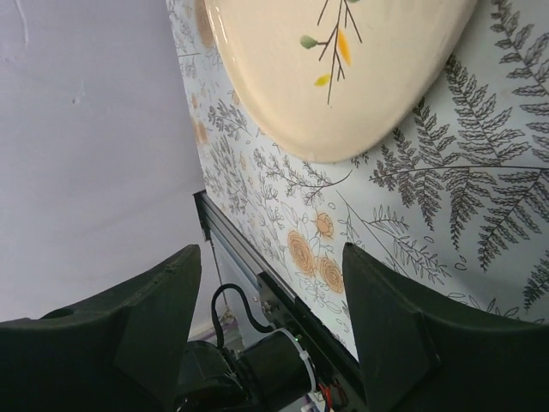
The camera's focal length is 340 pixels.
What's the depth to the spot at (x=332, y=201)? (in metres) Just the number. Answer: 0.209
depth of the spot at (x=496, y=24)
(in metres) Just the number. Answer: 0.099
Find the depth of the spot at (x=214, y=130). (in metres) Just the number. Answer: 0.372
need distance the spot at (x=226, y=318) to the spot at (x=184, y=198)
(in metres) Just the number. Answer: 0.271
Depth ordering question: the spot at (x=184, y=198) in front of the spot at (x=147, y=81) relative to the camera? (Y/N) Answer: N
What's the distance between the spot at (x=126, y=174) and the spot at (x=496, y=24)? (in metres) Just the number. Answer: 0.464
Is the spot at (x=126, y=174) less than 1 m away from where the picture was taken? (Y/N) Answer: Y
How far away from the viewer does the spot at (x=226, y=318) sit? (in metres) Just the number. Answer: 0.665
